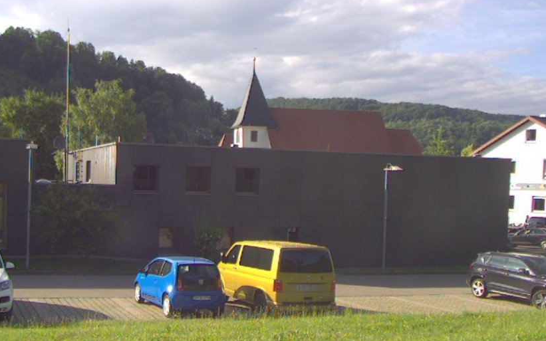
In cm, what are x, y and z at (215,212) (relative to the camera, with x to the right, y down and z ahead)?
(-263, 180, 2946)

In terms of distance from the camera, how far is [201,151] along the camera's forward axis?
101 feet

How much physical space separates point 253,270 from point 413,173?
65.7ft

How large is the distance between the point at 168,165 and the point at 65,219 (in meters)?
6.02

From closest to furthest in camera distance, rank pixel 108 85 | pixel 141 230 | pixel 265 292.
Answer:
1. pixel 265 292
2. pixel 141 230
3. pixel 108 85

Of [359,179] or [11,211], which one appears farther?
[359,179]

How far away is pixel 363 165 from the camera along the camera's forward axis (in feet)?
114

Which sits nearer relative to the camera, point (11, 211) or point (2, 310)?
point (2, 310)

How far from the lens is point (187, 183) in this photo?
34964 millimetres

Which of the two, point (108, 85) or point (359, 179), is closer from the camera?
point (359, 179)

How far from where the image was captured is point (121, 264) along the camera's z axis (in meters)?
26.1

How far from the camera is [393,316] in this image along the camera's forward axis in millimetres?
12395

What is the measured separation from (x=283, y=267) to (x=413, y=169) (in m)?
20.5

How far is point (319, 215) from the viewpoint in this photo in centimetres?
3367

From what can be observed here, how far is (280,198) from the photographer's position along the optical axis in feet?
107

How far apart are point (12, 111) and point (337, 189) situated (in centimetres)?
5038

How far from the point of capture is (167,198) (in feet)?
98.1

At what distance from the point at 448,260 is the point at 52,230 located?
20.9m

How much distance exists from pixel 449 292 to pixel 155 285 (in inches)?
456

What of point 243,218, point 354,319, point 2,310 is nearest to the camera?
point 354,319

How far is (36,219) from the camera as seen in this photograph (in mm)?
27121

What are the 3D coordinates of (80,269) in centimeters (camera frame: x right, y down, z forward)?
(-749, 371, 2460)

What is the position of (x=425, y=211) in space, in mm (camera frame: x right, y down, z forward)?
(7852, 2161, 36593)
